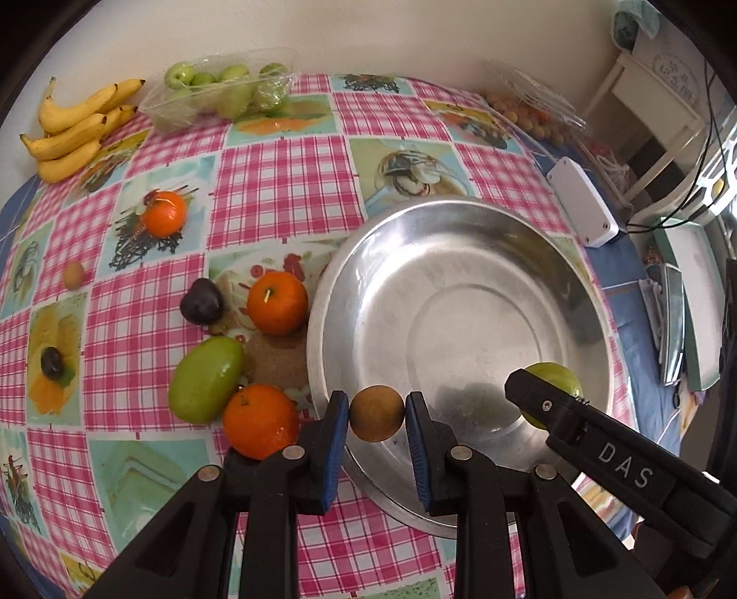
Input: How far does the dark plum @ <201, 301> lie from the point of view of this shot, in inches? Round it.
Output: 6 inches
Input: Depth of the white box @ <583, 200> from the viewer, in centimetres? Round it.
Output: 24 centimetres
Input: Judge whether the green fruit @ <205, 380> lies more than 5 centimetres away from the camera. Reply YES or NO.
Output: YES
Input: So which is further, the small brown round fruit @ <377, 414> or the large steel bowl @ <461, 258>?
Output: The large steel bowl
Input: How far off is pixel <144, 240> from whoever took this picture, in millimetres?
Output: 172 millimetres
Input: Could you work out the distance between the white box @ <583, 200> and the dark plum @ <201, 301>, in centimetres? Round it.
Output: 39 centimetres
